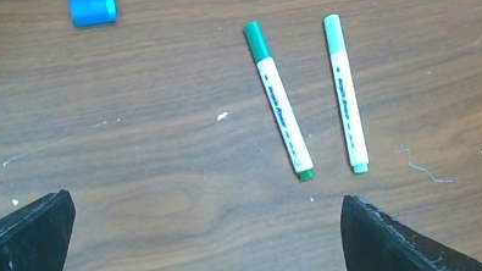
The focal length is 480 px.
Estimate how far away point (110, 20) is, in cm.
33.6
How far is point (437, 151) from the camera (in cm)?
37.0
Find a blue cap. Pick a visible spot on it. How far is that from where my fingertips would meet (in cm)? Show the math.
Where the fingertips would meet: at (204, 207), depth ≈ 14.8 cm
Blue cap: at (92, 5), depth ≈ 32.8 cm
Forward = object depth - fingertip depth = 32.8 - 14.8 = 18.0 cm
Right of the fingertips ≈ -8.8 cm
Down from the fingertips ≈ -10.9 cm
Total distance = √(forward² + right² + down²) = √(18.0² + (-8.8)² + (-10.9)²) = 22.8 cm
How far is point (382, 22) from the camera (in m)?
0.39
